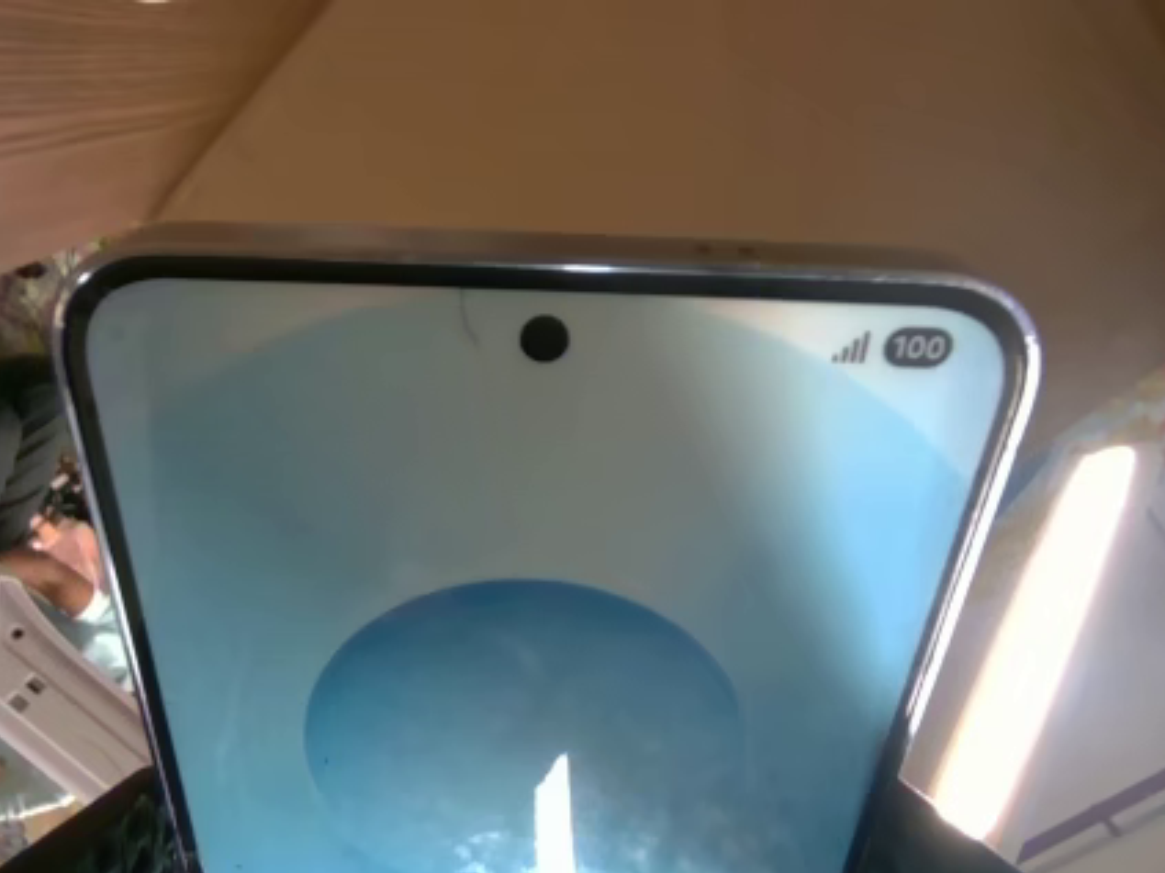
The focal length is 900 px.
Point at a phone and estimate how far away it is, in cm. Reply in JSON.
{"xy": [546, 491], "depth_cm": 7.2}
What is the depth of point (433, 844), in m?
0.09
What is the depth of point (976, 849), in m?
0.07
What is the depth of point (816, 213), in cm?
83.0
